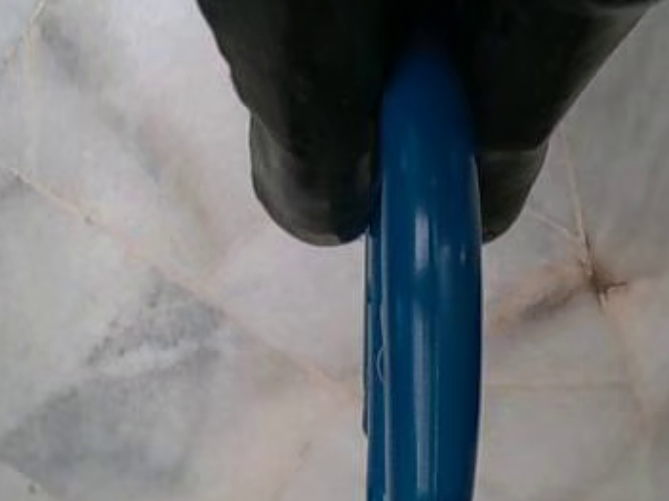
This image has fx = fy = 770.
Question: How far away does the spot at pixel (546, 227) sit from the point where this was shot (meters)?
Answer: 0.654

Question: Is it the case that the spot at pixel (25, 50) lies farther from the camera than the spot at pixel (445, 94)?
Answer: yes

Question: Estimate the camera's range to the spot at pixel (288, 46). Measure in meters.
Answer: 0.062

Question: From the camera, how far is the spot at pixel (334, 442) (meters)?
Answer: 0.687

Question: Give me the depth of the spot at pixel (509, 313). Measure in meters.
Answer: 0.666

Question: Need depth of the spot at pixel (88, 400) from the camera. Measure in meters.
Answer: 0.696

